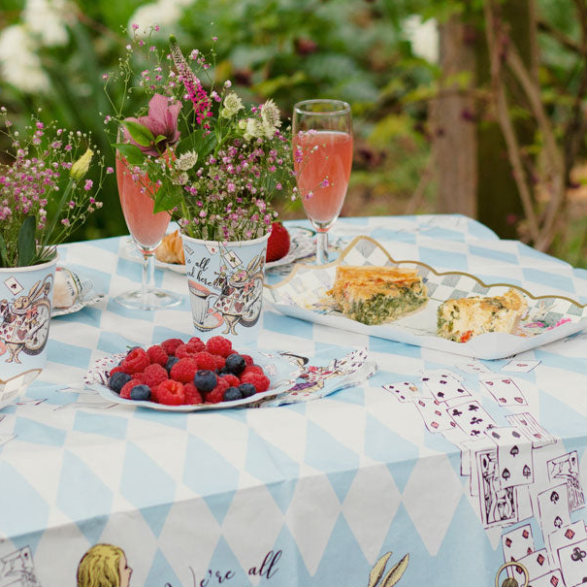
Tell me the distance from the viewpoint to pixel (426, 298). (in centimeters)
154.8 cm
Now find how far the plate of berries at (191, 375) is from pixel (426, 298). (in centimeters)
29.0 cm
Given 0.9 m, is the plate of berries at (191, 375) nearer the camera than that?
No
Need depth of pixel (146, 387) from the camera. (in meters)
1.359 m
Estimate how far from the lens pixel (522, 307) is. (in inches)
59.6 in
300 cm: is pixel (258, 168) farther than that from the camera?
No
